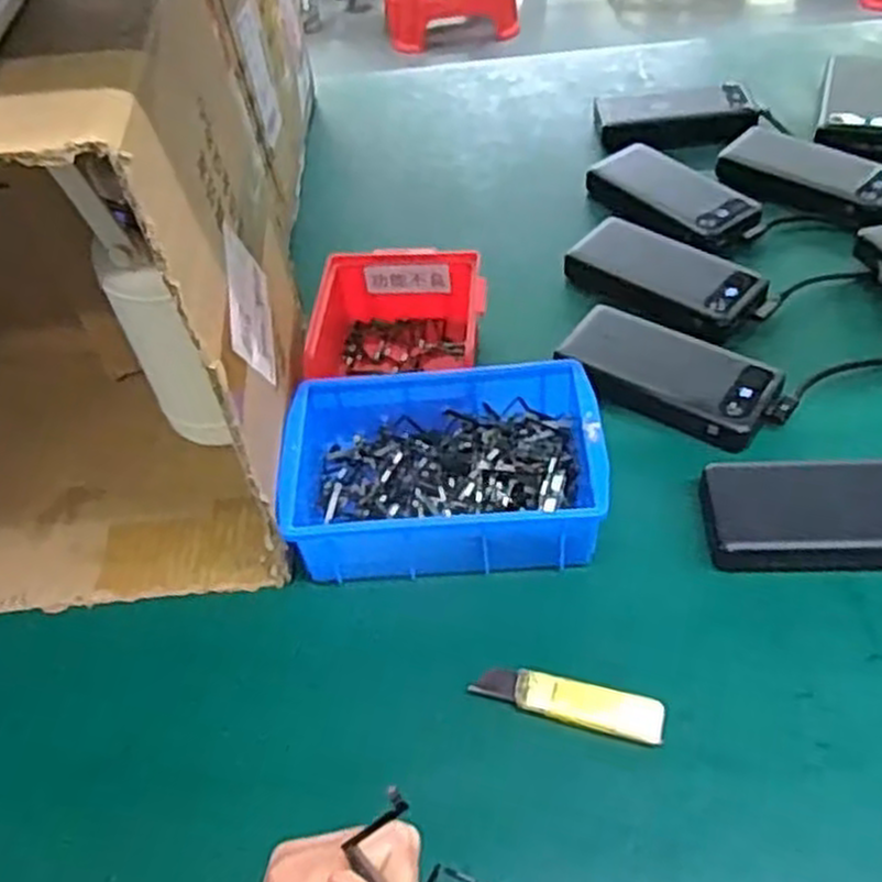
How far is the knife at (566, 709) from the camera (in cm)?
49.6
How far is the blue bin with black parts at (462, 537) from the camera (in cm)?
58.0
